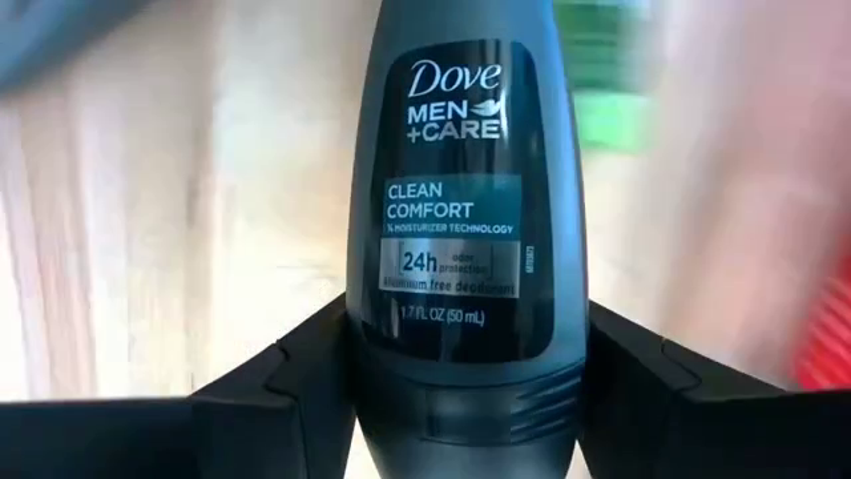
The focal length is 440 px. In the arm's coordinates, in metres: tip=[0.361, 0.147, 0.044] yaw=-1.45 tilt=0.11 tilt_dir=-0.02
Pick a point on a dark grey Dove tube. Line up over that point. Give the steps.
Dark grey Dove tube: pixel (452, 200)
Where the gripper would land: (464, 311)
Offset right in the image ≈ -0.006 m
Offset up in the image ≈ 0.033 m
Image right, in the arm's axes = (cos(yaw), sin(yaw)) = (cos(-1.45), sin(-1.45)) = (0.121, -0.993)
Image up, in the arm's axes = (-sin(yaw), cos(yaw)) = (0.993, 0.121)
Move = offset right · image right + offset up · image up = -0.006 · (0.121, -0.993) + 0.033 · (0.993, 0.121) = (0.032, 0.010) m
New position = tip + move = (0.361, 0.147) + (0.032, 0.010) = (0.393, 0.157) m
Length of the move = √(0.032² + 0.010²) = 0.034 m
Already lined up (within 0.02 m)? 0.034 ≥ 0.02, so no
